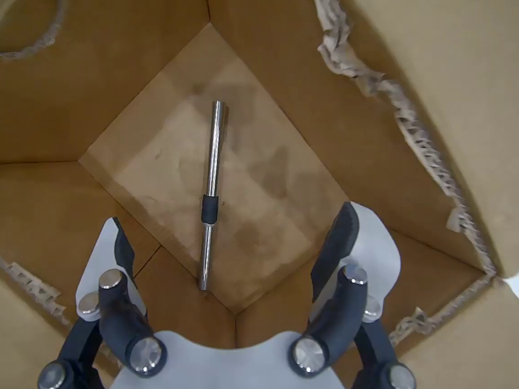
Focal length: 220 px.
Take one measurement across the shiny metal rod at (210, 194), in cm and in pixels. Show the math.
Actual span ≈ 22.6 cm
Endpoints: (203, 290), (218, 100)
Span in the image = √((218 − 203)² + (290 − 100)²) = 191 px
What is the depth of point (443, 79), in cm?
9.7
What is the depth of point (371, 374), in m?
0.069
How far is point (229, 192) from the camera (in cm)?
26.7
